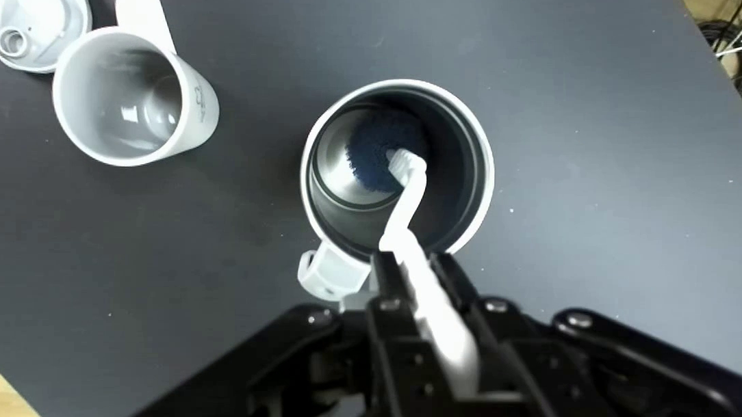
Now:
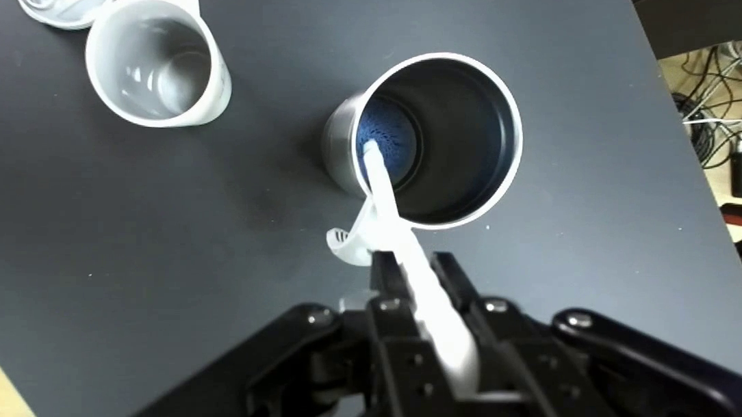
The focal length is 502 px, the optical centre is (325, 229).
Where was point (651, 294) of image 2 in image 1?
[706, 258]
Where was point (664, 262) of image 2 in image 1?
[717, 221]
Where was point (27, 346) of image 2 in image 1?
[60, 391]
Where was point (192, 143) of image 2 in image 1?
[188, 168]
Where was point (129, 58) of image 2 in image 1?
[100, 97]
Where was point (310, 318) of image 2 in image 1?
on the gripper
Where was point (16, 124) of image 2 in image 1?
[14, 175]
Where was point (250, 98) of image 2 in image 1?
[241, 112]
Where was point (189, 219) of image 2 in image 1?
[197, 245]
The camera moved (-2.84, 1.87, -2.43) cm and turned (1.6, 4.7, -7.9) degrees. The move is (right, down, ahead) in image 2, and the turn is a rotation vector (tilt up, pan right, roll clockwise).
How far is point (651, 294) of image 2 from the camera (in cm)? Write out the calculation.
Same point in image 1: (706, 258)
Lens distortion: small
Corrected for the turn = (706, 258) rotated by (-1.6, -4.7, 7.9) degrees = (638, 317)
Shift in y = 317 - 294 = 23 px
Pixels from centre = 317 - 229 = 88 px
Depth = (focal length · move down - pixels from centre · move ahead) / shift = (502 · 1.87 - 88 · (-2.43)) / 23 = (938.74 - (-213.84)) / 23 = 1152.58 / 23 = 50.1 cm
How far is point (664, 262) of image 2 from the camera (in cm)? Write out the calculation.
Same point in image 1: (717, 221)
Lens distortion: small
Corrected for the turn = (717, 221) rotated by (-1.6, -4.7, 7.9) degrees = (652, 283)
Shift in y = 283 - 262 = 21 px
Pixels from centre = 283 - 229 = 54 px
Depth = (focal length · move down - pixels from centre · move ahead) / shift = (502 · 1.87 - 54 · (-2.43)) / 21 = (938.74 - (-131.22)) / 21 = 1069.96 / 21 = 51.0 cm
